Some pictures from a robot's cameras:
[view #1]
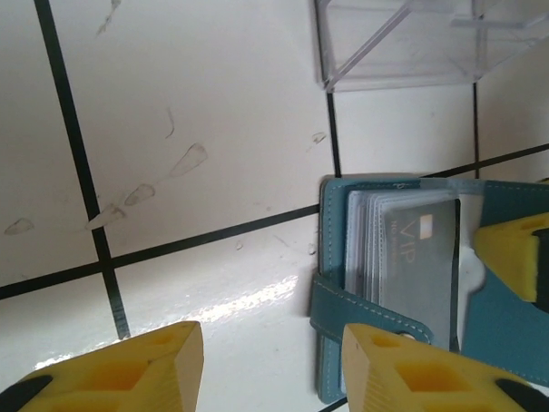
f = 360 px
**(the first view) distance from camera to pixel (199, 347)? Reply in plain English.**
It's 9 centimeters away.

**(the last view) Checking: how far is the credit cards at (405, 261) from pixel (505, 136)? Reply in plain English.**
The distance is about 12 centimeters.

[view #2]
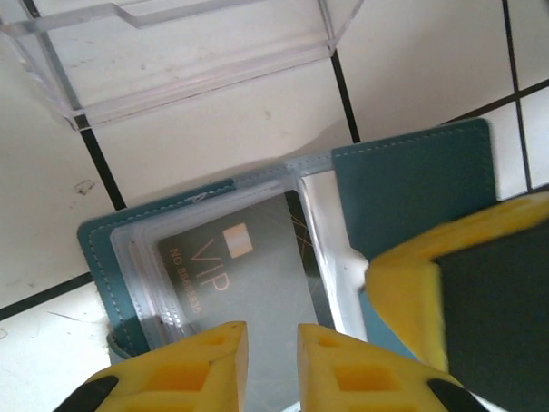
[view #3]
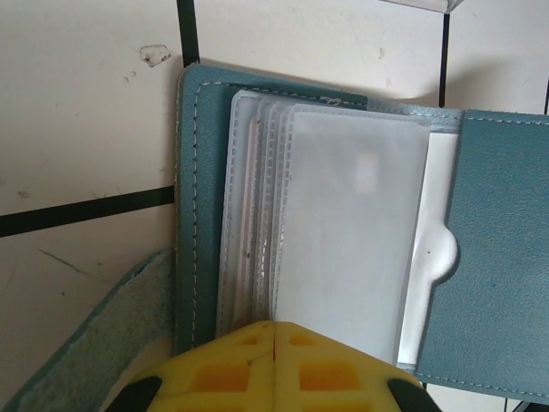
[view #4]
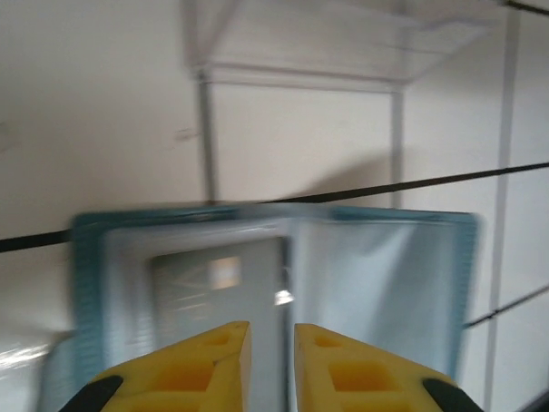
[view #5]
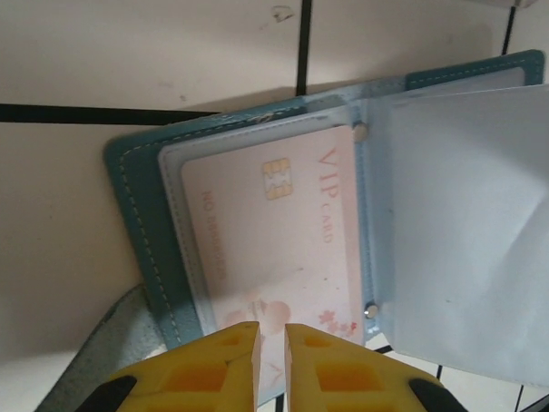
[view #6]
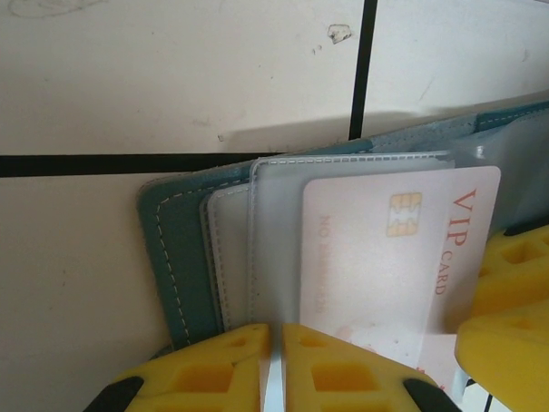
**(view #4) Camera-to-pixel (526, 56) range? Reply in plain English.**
Maybe 23 centimeters.

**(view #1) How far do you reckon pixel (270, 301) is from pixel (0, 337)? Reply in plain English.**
Around 9 centimeters.

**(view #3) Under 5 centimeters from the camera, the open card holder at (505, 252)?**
Nope

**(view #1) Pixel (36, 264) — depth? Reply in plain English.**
About 11 centimeters from the camera.

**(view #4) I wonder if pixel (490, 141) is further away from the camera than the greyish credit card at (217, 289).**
Yep

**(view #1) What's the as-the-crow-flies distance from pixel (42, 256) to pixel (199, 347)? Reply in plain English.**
Straight line: 6 centimeters.

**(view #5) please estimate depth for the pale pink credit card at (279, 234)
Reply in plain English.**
I'd estimate 11 centimeters.

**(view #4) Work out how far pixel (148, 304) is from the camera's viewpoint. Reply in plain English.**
Maybe 13 centimeters.

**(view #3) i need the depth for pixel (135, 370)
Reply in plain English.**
Roughly 8 centimeters from the viewpoint.

